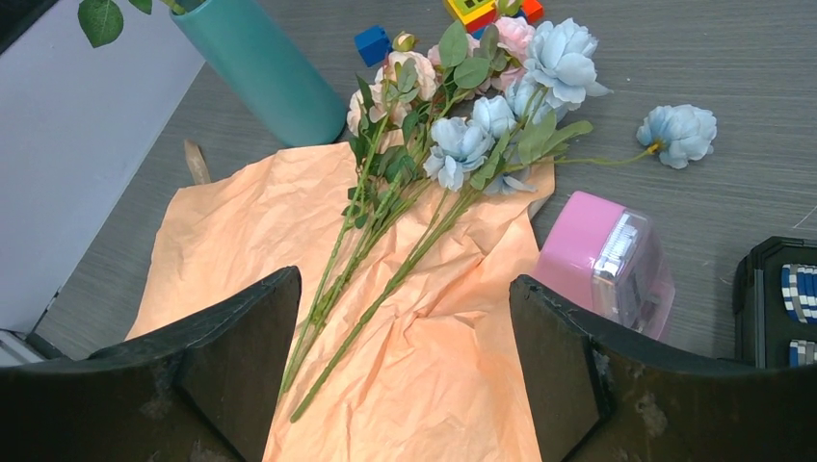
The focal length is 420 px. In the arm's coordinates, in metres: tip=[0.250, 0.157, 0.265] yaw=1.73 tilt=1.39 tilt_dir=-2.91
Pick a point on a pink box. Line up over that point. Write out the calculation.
Pink box: pixel (602, 265)
Spot straight below the gripper: (504, 370)
Gap right in the image: about 0.071 m
Gap up in the image: about 0.017 m
Image right, in the arm's axes = (cos(yaw), sin(yaw)) = (cos(1.73), sin(1.73)) = (-0.159, 0.987)
Image up, in the arm's axes = (-sin(yaw), cos(yaw)) = (-0.987, -0.159)
Move = gap right * image right + gap up * image up = 0.071 * (-0.159, 0.987) + 0.017 * (-0.987, -0.159) = (-0.028, 0.067) m
New position = tip + move = (0.250, 0.157) + (-0.028, 0.067) = (0.222, 0.224) m
Length of the move = sqrt((-0.028)^2 + 0.067^2) = 0.073 m
Already lined up (within 0.02 m)? 0.073 >= 0.02, so no
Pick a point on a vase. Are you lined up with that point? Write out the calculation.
Vase: pixel (250, 53)
Spot straight below the gripper: (504, 370)
Gap right in the image: about -0.206 m
Gap up in the image: about 0.309 m
Image right, in the arm's axes = (cos(yaw), sin(yaw)) = (cos(1.73), sin(1.73)) = (-0.159, 0.987)
Image up, in the arm's axes = (-sin(yaw), cos(yaw)) = (-0.987, -0.159)
Move = gap right * image right + gap up * image up = -0.206 * (-0.159, 0.987) + 0.309 * (-0.987, -0.159) = (-0.272, -0.252) m
New position = tip + move = (0.250, 0.157) + (-0.272, -0.252) = (-0.022, -0.095) m
Length of the move = sqrt((-0.272)^2 + (-0.252)^2) = 0.371 m
Lined up (within 0.02 m)? 0.371 >= 0.02, so no
